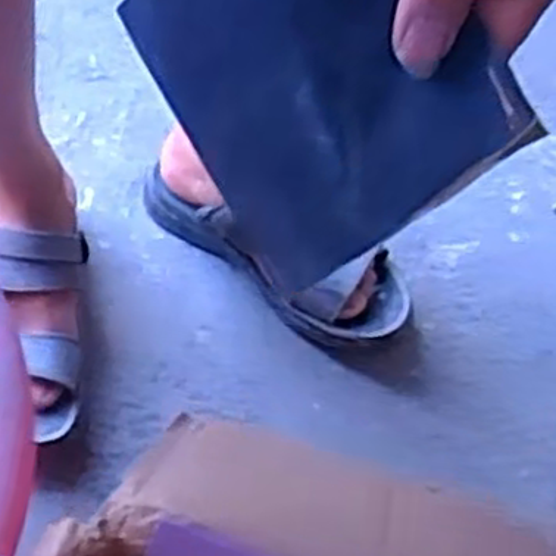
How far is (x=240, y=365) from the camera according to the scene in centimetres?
84.2

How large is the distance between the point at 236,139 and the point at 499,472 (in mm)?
532

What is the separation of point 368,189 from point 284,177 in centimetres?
3.2

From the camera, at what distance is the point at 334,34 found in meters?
0.388

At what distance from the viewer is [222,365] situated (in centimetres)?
83.9

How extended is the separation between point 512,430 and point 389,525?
17.46 inches

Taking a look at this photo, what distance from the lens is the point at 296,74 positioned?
1.287 feet

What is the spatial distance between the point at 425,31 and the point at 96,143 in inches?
24.80

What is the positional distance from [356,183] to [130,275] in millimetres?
527

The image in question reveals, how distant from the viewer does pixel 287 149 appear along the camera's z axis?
39.4 cm

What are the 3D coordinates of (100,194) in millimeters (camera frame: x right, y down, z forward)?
(-161, -76, 923)

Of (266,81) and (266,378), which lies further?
(266,378)

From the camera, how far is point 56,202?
794 mm

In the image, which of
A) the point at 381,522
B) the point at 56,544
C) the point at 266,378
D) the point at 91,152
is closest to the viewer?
the point at 56,544

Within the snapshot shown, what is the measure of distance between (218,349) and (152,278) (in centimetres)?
9.5

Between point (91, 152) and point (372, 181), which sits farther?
point (91, 152)

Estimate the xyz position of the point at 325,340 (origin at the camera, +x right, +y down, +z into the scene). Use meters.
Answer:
(0.038, 0.052, 0.863)

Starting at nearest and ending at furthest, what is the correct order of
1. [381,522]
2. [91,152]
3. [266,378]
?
1. [381,522]
2. [266,378]
3. [91,152]

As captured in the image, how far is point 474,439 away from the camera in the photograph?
86.1 centimetres

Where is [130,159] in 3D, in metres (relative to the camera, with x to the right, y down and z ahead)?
(-0.137, -0.110, 0.947)

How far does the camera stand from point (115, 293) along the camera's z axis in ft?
2.889

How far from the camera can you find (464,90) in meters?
0.379

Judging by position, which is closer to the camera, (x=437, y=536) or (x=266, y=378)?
(x=437, y=536)
